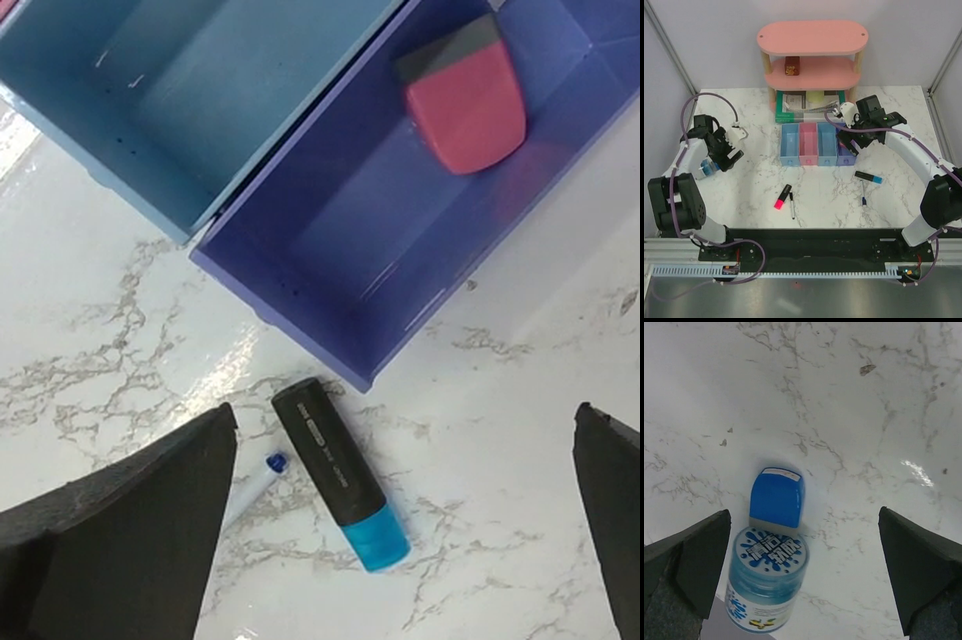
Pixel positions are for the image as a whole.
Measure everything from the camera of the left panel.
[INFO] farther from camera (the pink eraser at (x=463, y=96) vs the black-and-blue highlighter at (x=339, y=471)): black-and-blue highlighter
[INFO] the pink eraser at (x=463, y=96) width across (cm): 4
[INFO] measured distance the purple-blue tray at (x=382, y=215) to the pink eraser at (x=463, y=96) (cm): 6
